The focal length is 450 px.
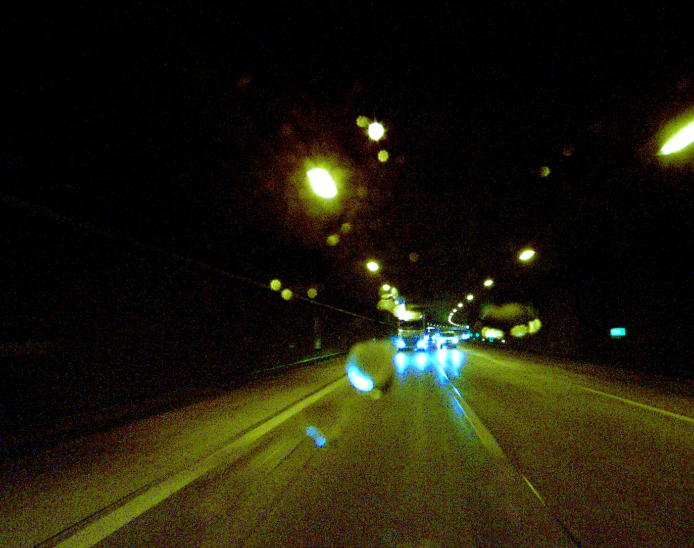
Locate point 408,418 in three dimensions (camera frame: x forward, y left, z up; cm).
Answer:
(860, -122, -283)

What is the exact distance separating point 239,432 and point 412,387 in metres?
6.99

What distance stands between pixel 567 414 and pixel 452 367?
13368 millimetres

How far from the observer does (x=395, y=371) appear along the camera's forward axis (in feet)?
64.0

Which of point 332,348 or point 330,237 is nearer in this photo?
point 330,237

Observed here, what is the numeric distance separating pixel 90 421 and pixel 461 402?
7683 millimetres

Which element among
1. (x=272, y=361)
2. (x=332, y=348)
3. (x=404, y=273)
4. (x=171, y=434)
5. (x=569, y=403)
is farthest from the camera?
(x=332, y=348)

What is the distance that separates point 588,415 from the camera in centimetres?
822

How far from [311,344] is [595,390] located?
1826 cm

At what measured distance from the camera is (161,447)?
23.6 feet

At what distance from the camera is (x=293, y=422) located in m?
8.74

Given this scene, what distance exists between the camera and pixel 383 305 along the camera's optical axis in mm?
50739

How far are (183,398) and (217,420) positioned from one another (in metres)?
3.19

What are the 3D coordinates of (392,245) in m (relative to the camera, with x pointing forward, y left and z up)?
(17.02, -1.75, 1.04)

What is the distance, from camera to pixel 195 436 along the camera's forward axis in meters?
7.95

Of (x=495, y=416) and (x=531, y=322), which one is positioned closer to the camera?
(x=495, y=416)

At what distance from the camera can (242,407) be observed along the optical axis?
431 inches

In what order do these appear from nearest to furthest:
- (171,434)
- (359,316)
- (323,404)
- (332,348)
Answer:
(171,434), (323,404), (332,348), (359,316)

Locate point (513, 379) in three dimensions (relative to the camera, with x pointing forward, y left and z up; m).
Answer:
(15.34, -6.00, -3.74)

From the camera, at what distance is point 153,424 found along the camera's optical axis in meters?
9.35

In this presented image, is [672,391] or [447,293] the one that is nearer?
[672,391]

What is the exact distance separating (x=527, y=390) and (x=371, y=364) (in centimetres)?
1255

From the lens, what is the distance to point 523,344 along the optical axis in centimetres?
3931
